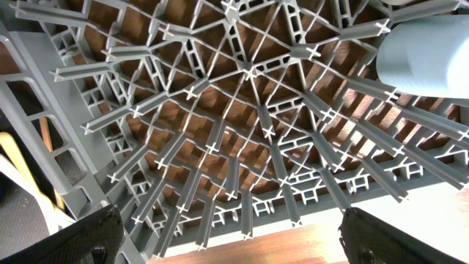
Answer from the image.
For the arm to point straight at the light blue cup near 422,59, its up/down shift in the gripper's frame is 0.04 m up.
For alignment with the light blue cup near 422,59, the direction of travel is right.
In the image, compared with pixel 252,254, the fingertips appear higher.
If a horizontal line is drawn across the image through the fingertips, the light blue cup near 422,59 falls above it.
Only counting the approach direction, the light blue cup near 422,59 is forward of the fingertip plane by 0.13 m.
